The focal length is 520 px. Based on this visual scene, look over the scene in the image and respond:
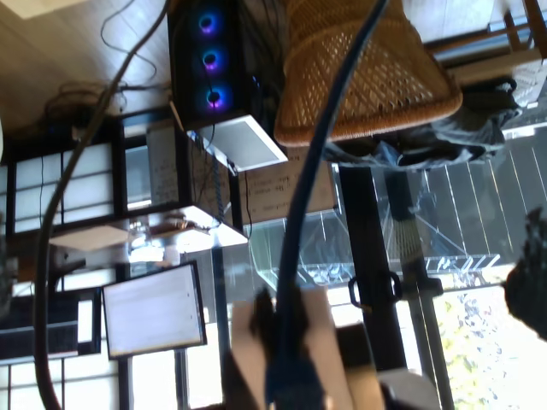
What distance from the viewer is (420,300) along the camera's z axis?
2.559m

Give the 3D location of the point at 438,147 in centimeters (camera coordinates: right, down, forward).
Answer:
(64.2, -23.5, 201.5)

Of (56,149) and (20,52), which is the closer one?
(20,52)

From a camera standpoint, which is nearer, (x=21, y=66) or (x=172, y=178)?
(x=21, y=66)

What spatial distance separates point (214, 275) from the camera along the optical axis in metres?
2.776

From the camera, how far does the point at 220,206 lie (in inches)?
92.17

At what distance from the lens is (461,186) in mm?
2988

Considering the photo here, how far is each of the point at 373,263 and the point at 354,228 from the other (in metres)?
0.188

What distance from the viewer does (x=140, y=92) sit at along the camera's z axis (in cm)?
246.5

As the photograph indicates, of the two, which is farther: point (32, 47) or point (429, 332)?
point (429, 332)

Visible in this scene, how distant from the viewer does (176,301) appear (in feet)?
7.255

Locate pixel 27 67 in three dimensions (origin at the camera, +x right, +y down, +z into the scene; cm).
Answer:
(-100.5, -58.0, 216.7)

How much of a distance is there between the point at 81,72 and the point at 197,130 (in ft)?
2.676

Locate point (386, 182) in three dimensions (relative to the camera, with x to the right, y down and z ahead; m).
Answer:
(0.586, -0.132, 2.644)

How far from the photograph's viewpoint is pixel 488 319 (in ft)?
9.087

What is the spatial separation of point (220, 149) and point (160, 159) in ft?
2.770

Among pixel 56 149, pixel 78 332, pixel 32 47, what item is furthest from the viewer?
pixel 56 149

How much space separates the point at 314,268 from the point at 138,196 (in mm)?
982

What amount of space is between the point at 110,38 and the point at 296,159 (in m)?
1.008

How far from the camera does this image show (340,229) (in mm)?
2670

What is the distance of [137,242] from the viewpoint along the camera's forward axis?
2041 mm

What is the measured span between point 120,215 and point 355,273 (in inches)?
46.09

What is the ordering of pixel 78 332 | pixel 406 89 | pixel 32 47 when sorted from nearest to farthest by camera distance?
pixel 406 89 → pixel 32 47 → pixel 78 332
